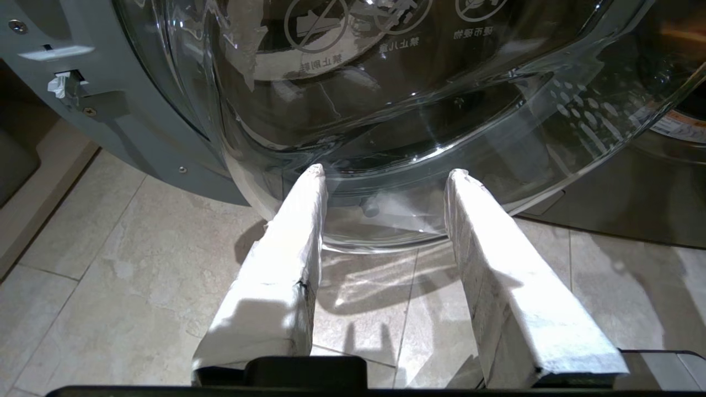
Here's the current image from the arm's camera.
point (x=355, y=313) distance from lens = 29.1 in
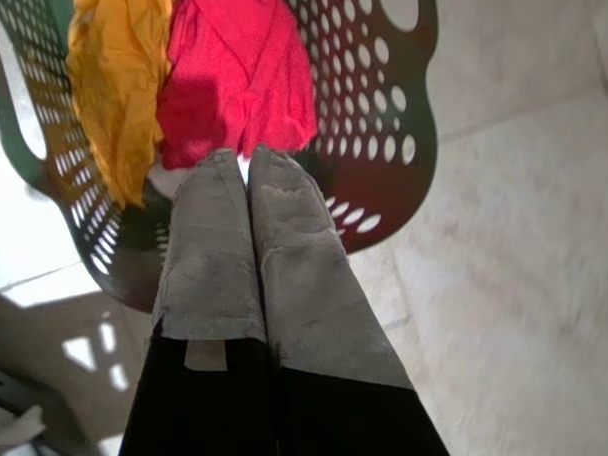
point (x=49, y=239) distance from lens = 28.0 in
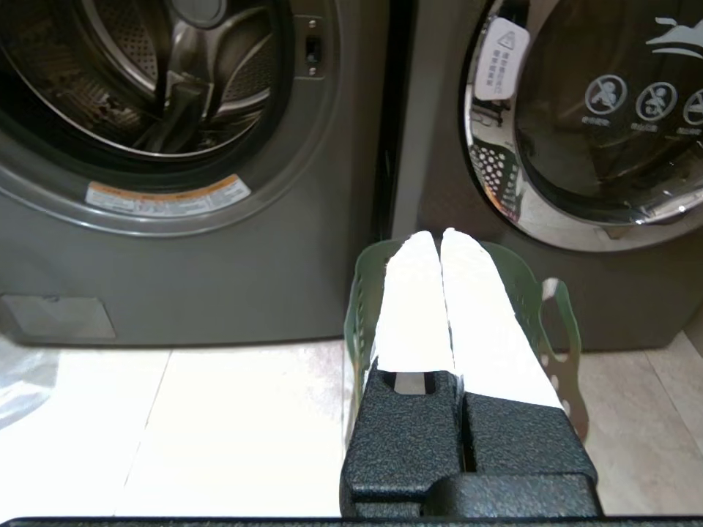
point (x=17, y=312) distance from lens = 35.0 in
